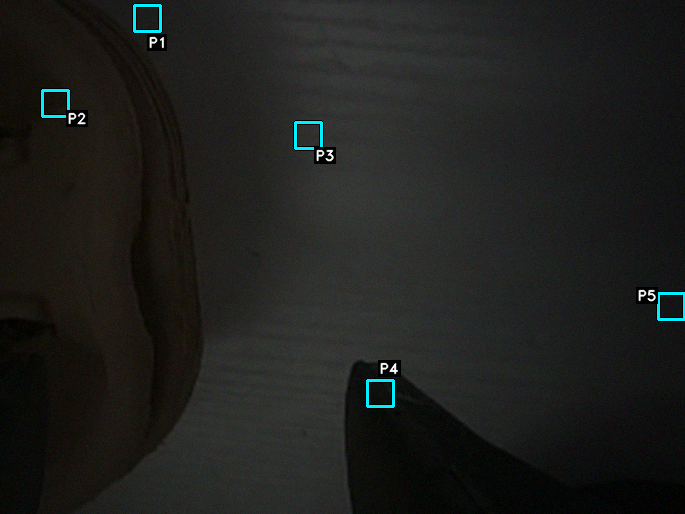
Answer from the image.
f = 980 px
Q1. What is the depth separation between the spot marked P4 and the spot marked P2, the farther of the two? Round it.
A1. 8 centimeters

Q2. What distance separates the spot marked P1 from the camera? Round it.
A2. 22 centimeters

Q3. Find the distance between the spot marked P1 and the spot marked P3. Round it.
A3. 5 centimeters

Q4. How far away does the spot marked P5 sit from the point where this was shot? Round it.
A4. 22 centimeters

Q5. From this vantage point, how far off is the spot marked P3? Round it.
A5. 22 centimeters

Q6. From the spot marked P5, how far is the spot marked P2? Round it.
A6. 14 centimeters

